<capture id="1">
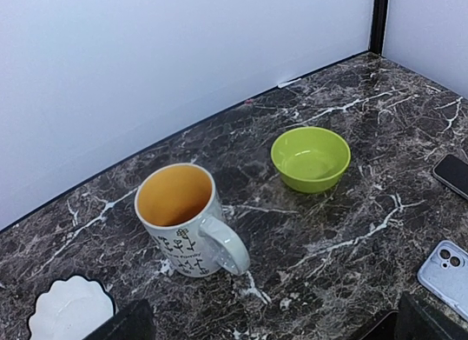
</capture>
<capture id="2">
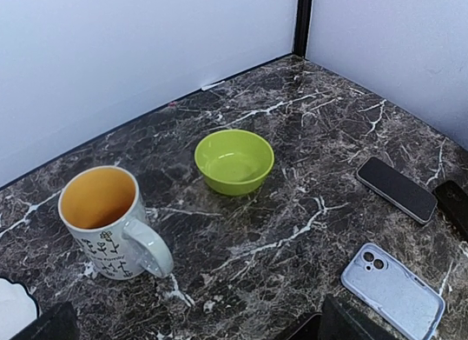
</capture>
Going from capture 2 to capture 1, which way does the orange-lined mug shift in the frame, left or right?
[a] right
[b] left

a

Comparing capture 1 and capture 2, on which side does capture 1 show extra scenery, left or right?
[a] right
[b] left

b

